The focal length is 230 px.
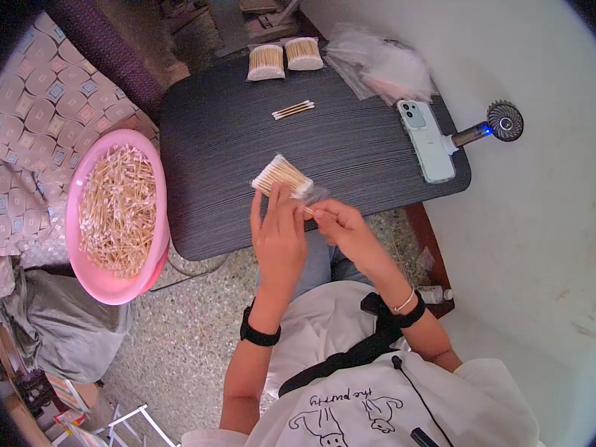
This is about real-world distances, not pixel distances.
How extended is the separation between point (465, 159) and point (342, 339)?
421mm

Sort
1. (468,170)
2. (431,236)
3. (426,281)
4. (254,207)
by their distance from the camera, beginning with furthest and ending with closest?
(426,281) → (431,236) → (468,170) → (254,207)

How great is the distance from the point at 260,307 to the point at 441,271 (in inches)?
27.82

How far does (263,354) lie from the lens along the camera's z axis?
0.296m

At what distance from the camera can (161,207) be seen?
315 mm

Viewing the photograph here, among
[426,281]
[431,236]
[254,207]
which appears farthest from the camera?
[426,281]

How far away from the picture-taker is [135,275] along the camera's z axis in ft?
1.145

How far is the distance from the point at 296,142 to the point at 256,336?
0.304 m

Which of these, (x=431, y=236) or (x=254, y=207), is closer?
(x=254, y=207)

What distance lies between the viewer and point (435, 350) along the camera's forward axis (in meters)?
0.284

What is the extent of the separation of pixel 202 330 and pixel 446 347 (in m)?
0.896

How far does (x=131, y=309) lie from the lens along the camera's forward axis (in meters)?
0.830

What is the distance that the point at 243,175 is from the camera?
359mm

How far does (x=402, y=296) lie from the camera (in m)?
0.280

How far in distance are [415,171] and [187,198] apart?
39.7 centimetres

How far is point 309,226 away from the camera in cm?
31.4

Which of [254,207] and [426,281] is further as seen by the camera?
[426,281]

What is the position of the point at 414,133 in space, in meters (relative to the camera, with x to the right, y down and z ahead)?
(0.206, -0.165, 0.348)

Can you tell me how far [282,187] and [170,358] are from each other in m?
1.051

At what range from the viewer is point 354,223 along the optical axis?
0.956ft

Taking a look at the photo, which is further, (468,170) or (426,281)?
(426,281)

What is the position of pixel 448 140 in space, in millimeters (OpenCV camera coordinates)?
(282, -163, 346)

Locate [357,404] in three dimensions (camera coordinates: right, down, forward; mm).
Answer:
(70, 216, 204)
